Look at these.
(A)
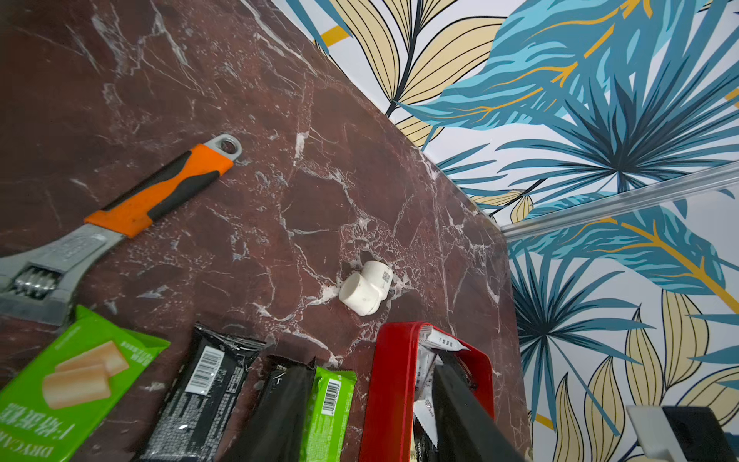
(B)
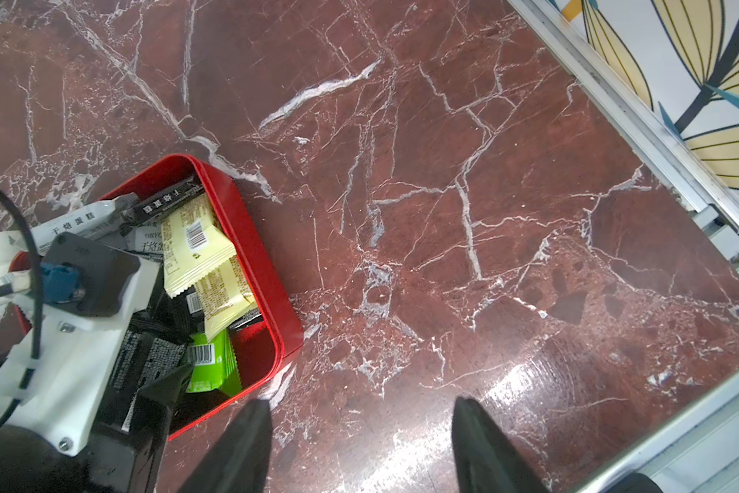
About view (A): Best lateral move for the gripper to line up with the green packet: left.
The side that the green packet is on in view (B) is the left.
